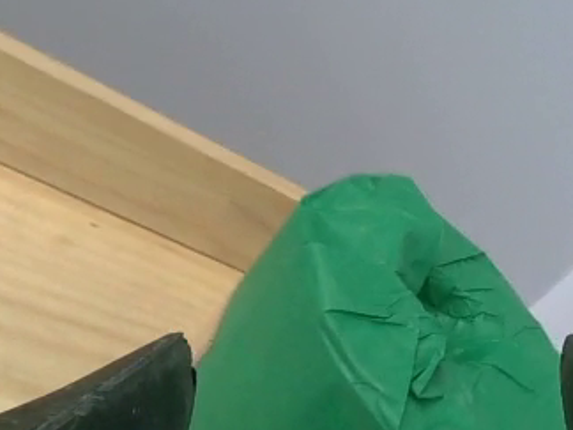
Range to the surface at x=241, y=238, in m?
roughly 0.341 metres
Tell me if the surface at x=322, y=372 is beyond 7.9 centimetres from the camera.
yep
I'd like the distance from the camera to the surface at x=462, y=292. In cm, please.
roughly 21.6 centimetres
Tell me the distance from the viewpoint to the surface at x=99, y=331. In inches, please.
roughly 11.4 inches
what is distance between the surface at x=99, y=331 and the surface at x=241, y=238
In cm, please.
roughly 8.2 centimetres
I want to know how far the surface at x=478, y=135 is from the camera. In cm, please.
roughly 40.6 centimetres
